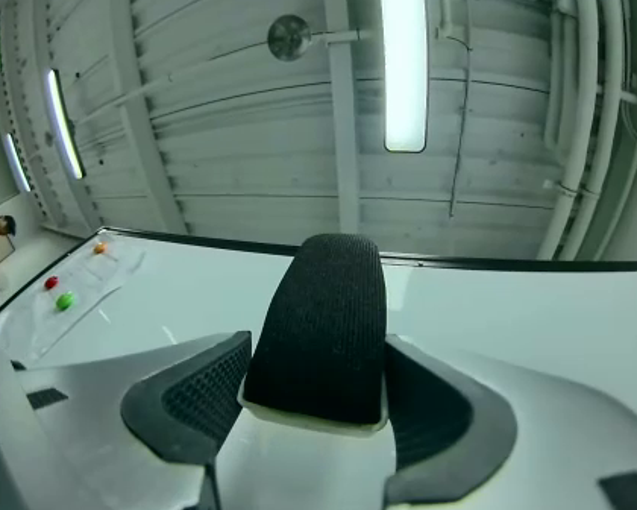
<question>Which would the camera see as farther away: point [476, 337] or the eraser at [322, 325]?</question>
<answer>Point [476, 337]</answer>
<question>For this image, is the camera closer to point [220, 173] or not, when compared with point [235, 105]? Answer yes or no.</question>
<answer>No</answer>
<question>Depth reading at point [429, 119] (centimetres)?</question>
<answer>About 105.2 centimetres</answer>
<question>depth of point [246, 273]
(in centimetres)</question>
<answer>About 26.0 centimetres</answer>
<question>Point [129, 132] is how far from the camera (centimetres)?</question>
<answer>About 137.1 centimetres</answer>
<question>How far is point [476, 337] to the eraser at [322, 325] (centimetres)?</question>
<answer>About 14.9 centimetres</answer>
